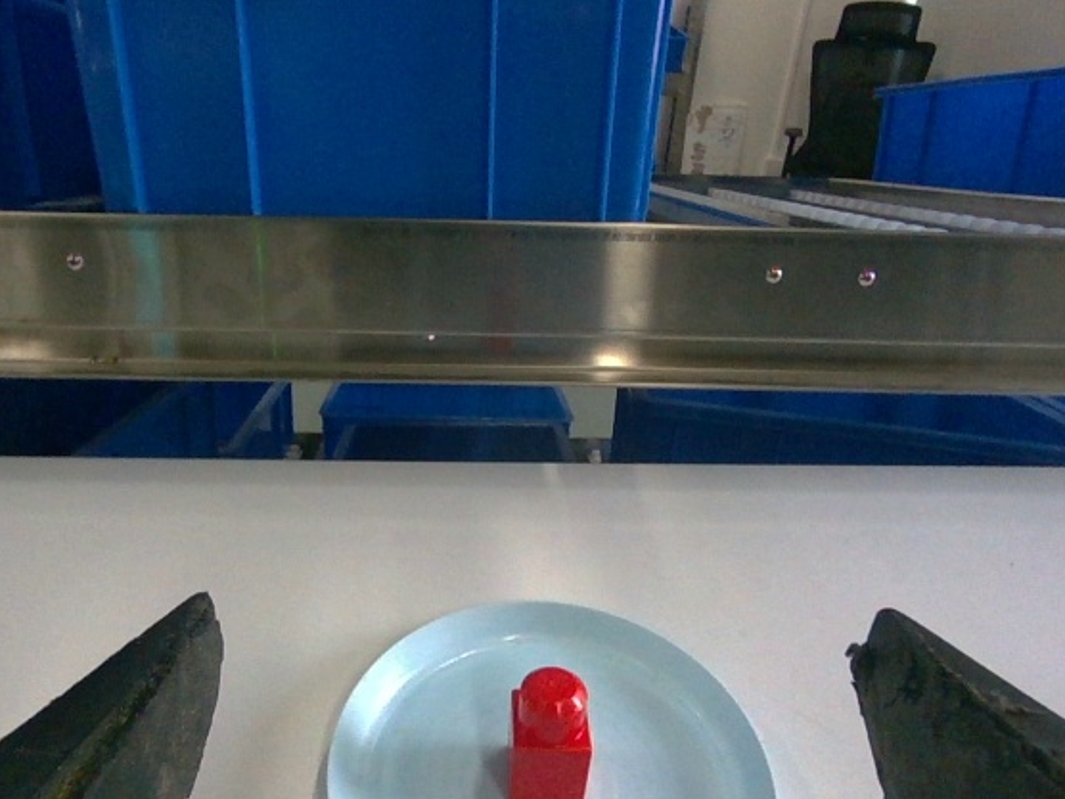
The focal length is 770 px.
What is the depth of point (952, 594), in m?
0.442
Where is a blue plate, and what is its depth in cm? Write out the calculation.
Pixel: (422, 782)
Edges: (330, 748), (763, 748)
Size in pixels = 763 - 330 = 433 px
Physical size ≈ 18.2 cm
Distance = focal length × physical size / size in pixels = 770 × 18.2 / 433 = 32.4 cm
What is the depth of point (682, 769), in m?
0.325
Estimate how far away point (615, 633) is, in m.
0.379
